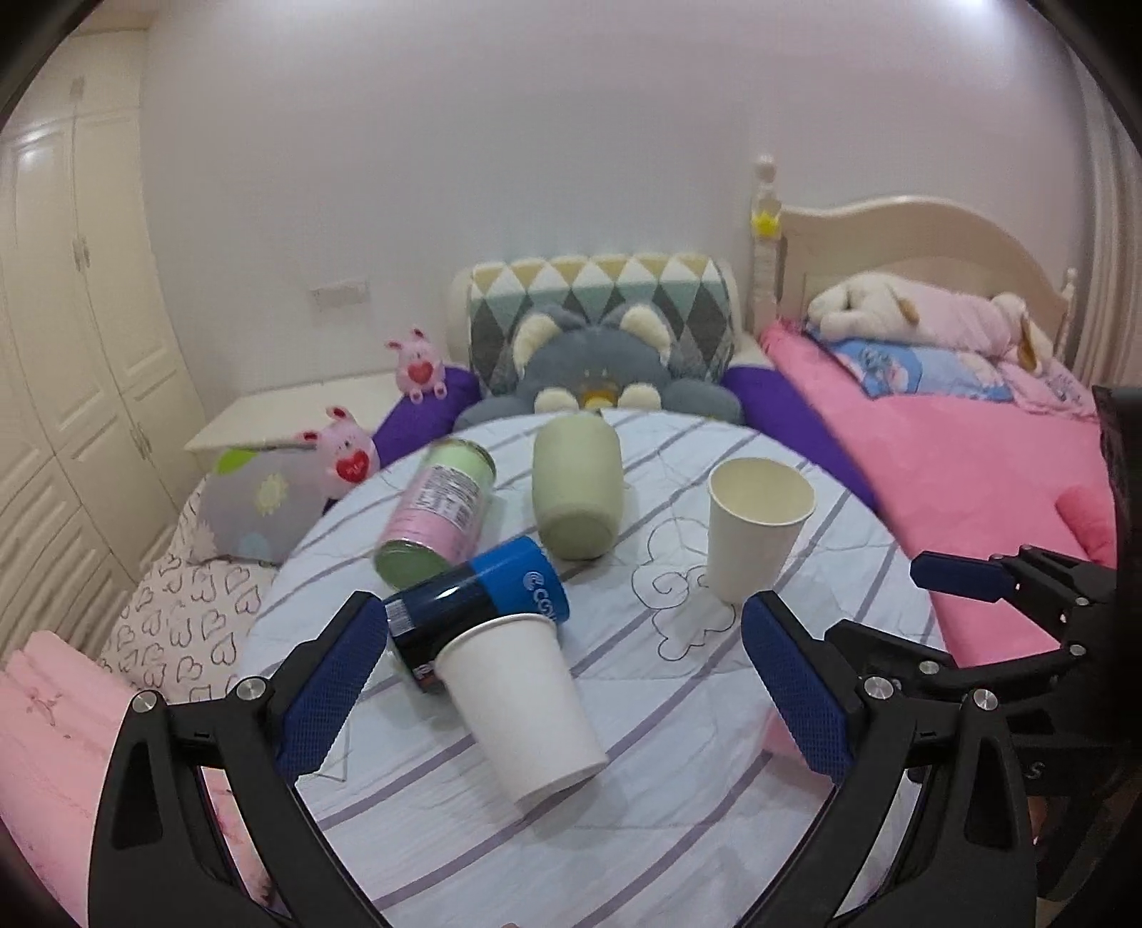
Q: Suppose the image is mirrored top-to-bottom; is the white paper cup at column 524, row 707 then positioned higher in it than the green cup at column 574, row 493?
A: yes
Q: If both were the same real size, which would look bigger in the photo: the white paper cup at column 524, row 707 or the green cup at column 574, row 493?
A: the white paper cup
